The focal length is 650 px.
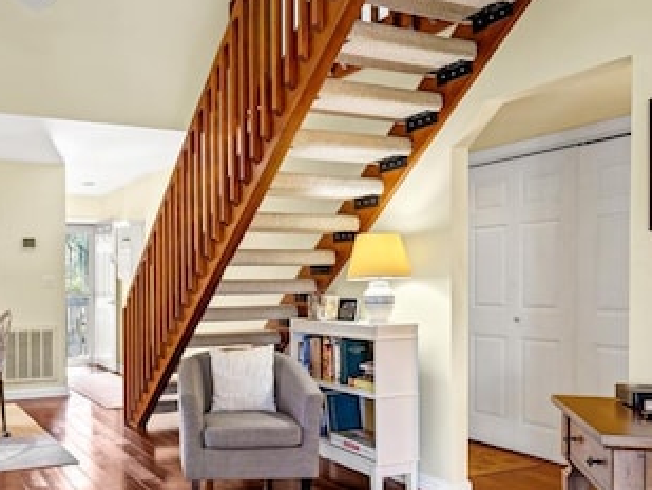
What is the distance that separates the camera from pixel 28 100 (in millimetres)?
4659

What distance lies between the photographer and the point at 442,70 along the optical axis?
147 inches

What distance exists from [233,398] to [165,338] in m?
0.92

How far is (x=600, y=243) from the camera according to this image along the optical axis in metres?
4.50

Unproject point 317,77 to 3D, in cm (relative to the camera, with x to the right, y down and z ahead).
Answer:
(-6, -74, 305)

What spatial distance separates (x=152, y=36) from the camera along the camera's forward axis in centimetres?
525

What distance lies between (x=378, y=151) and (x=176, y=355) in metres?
1.89

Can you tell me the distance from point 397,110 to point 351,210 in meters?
0.89

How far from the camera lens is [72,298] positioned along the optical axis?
352 inches

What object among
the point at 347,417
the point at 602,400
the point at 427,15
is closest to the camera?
the point at 602,400

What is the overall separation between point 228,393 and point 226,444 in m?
0.43

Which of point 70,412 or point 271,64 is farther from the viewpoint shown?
point 70,412

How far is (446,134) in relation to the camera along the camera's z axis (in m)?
3.77

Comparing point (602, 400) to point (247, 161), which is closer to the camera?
point (602, 400)

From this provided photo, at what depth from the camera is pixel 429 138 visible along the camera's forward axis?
382 cm

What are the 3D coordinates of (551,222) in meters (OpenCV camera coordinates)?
(1.43, -0.12, 4.74)

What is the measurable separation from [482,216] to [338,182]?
1.64 meters

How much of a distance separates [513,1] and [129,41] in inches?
119

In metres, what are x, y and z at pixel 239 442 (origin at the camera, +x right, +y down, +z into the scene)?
(-0.46, 1.04, 3.37)

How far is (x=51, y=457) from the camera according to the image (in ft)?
13.4

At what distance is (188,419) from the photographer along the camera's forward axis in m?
3.34

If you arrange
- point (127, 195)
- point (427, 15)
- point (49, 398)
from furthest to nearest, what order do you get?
point (127, 195) → point (49, 398) → point (427, 15)

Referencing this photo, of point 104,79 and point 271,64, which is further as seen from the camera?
point 104,79
